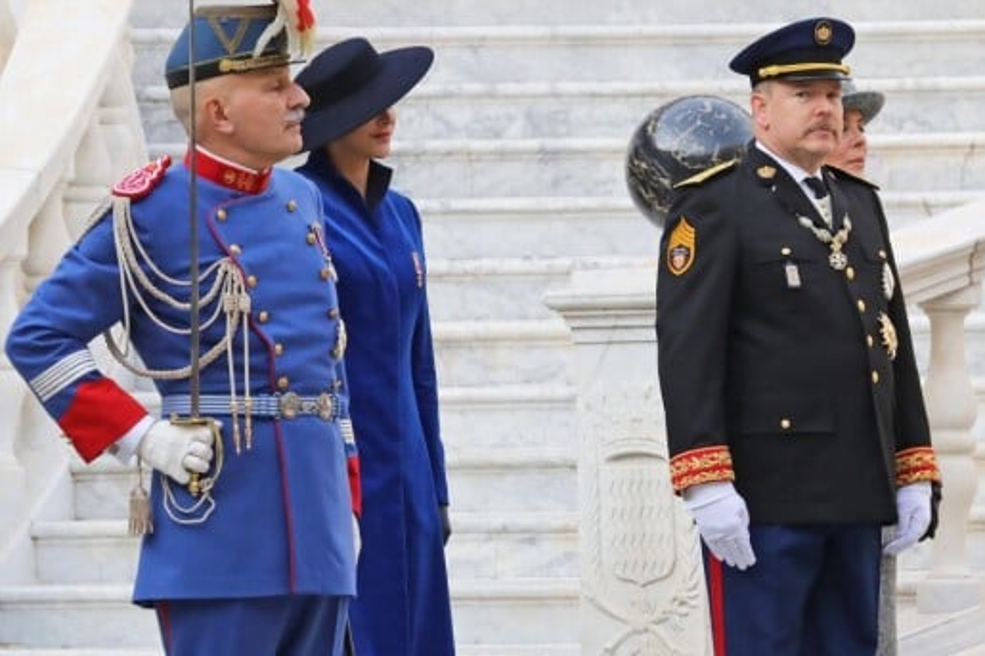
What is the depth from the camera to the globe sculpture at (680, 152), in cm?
1628.1
